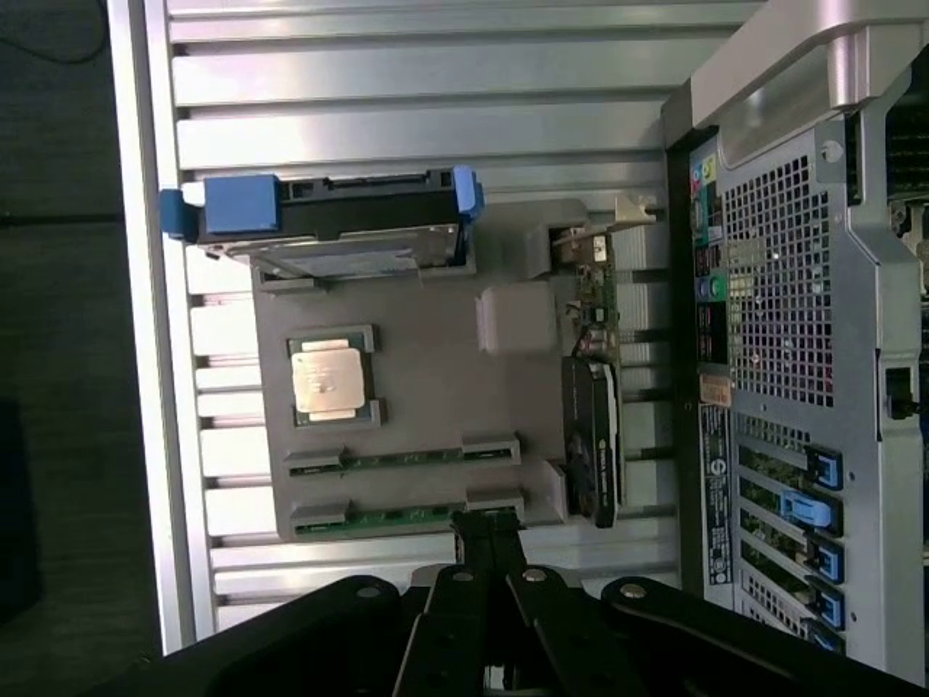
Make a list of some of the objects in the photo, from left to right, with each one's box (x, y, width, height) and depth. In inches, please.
1. CPU processor: [287, 327, 93, 100]; 13.8 in
2. green circuit board: [290, 449, 222, 27]; 14.0 in
3. green circuit board: [295, 504, 169, 32]; 14.1 in
4. black graphics card: [562, 356, 59, 173]; 11.9 in
5. green circuit board: [568, 234, 52, 136]; 12.0 in

